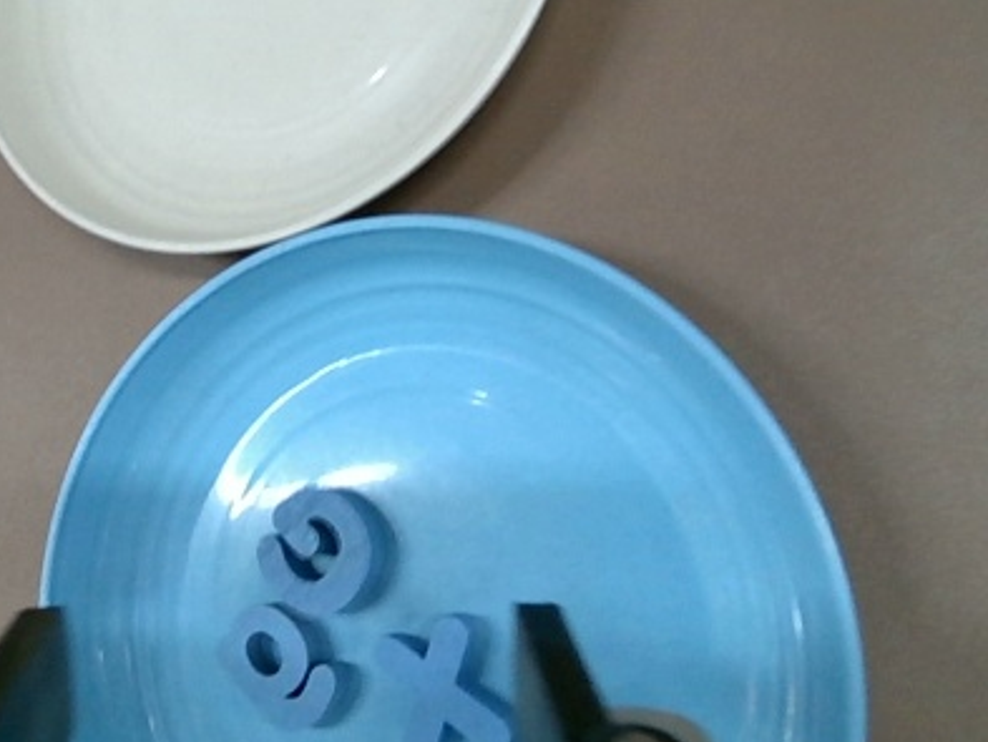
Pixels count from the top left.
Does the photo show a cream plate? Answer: Yes
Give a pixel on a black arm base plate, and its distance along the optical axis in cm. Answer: I can't find the black arm base plate in this picture.
